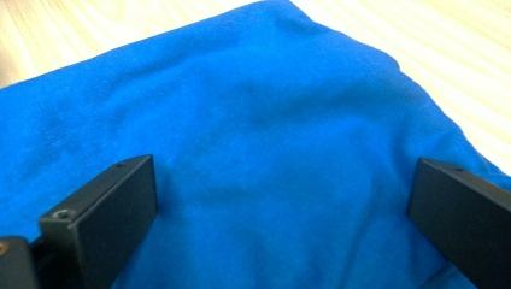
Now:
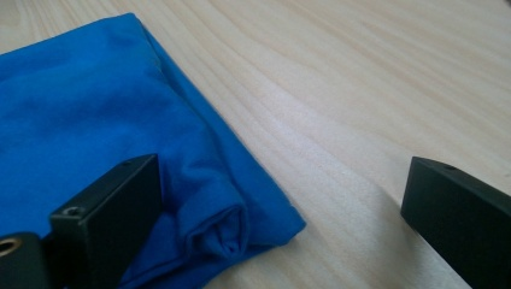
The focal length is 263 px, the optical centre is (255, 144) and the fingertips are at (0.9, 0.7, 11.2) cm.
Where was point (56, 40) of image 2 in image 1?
[221, 18]
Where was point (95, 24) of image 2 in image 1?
[256, 5]
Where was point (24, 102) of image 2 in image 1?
[223, 84]
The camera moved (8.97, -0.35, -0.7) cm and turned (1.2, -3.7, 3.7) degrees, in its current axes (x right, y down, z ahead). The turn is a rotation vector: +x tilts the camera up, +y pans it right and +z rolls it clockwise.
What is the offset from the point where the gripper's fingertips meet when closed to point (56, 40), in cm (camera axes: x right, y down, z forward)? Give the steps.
Same point in image 1: (221, 18)
Lens distortion: small
Without the rotation = (221, 18) rotated by (-1.2, 3.7, -3.7) degrees = (231, 27)
Parallax in x = 231 - 56 = 175 px
Pixels from centre = 231 - 255 = -24 px
Depth = (focal length · move right - pixels from centre · move ahead) / parallax = (263 · 8.97 - (-24) · (-0.7)) / 175 = (2359.11 - 16.8) / 175 = 2342.31 / 175 = 13.4 cm
Right of the camera ≈ -10.3 cm
Down from the camera ≈ -5.4 cm
Offset = (right, down, depth) - fingertips = (-10.3, -5.4, 13.4) - (0.9, 0.7, 11.2) = (-11.2, -6.1, 2.2) cm
Between the fingers? no
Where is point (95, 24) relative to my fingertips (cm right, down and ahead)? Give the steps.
Same point in image 1: (256, 5)
Lens distortion: small
Without the rotation = (256, 5) rotated by (-1.2, 3.7, -3.7) degrees = (264, 11)
Parallax in x = 264 - 95 = 169 px
Pixels from centre = 264 - 255 = 9 px
Depth = (focal length · move right - pixels from centre · move ahead) / parallax = (263 · 8.97 - 9 · (-0.7)) / 169 = (2359.11 - (-6.3)) / 169 = 2365.41 / 169 = 14.0 cm
Right of the camera = (x - centre x) · depth / focal length = (95 - 255) · 14.0 / 263 = -8.5 cm
Down from the camera = (y - centre y) · depth / focal length = (24 - 144) · 14.0 / 263 = -6.4 cm
Offset = (right, down, depth) - fingertips = (-8.5, -6.4, 14.0) - (0.9, 0.7, 11.2) = (-9.4, -7.1, 2.8) cm
Between the fingers? no
